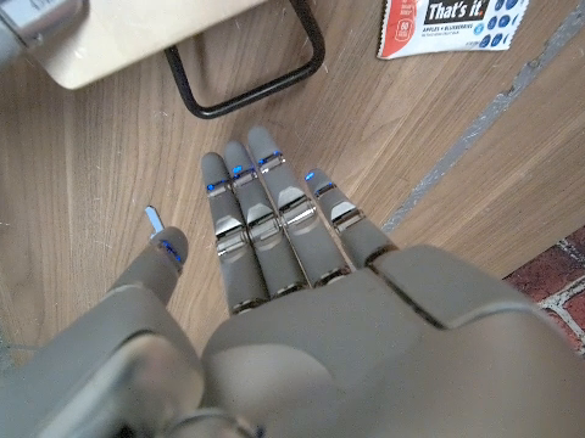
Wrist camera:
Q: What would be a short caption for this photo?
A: Robot hand above a wooden surface
Q: Estimate the distance that separates the black drawer handle at (257, 94) and point (95, 282). [centimeters]
A: I'd say 35.3 cm.
Q: depth check: the black drawer handle at (257, 94) vs point (243, 169), which is farther
A: The more distant is the black drawer handle at (257, 94).
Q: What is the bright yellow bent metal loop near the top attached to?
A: The bent loop is black, not yellow
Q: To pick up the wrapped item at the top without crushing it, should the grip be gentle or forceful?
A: Gentle
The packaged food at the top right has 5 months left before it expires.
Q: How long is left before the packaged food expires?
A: 5 months
